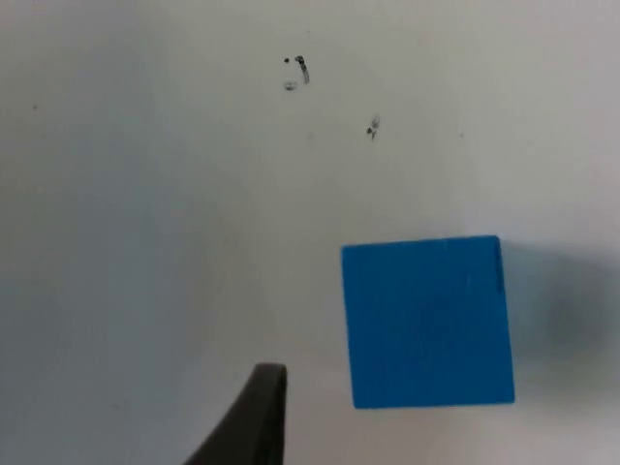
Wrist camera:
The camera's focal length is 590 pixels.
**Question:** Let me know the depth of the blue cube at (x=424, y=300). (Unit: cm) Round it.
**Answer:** Seen from the camera, the blue cube at (x=424, y=300) lies at a depth of 18 cm.

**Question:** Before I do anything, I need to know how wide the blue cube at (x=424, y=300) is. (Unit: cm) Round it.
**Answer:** The span of the blue cube at (x=424, y=300) from edge to edge is 5 cm.

